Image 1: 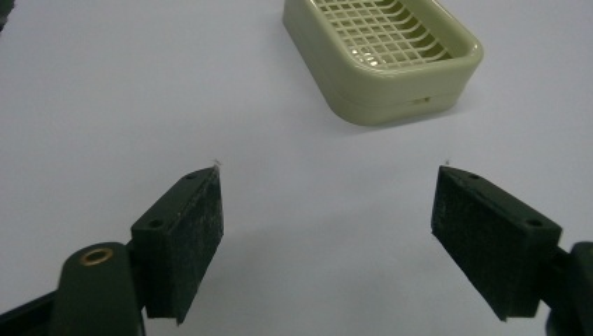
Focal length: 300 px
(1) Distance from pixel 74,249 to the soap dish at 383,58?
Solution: Approximately 17.9 cm
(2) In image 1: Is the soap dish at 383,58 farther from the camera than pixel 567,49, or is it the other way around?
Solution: Pixel 567,49
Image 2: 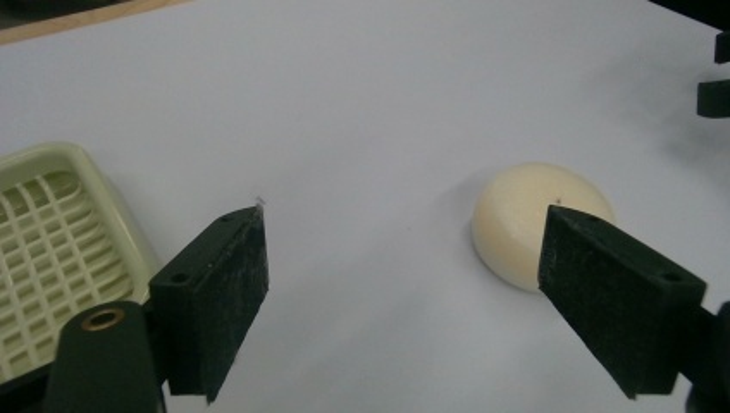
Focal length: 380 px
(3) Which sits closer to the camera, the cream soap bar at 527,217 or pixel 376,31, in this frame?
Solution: The cream soap bar at 527,217
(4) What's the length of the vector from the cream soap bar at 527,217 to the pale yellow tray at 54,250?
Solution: Approximately 22.1 cm
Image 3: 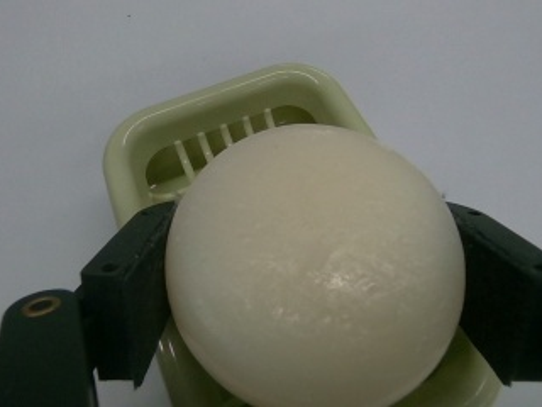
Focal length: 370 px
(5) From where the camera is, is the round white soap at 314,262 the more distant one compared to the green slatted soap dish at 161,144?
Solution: No
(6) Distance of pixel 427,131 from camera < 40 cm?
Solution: Yes
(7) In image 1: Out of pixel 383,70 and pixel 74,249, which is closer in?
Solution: Pixel 74,249
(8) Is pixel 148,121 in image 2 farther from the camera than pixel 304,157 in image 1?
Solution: Yes
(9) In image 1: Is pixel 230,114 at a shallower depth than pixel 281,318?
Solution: No
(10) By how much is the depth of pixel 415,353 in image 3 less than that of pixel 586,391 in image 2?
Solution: 9.6 cm
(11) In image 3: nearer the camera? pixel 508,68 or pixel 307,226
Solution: Pixel 307,226
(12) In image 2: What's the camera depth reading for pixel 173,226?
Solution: Approximately 20.1 cm
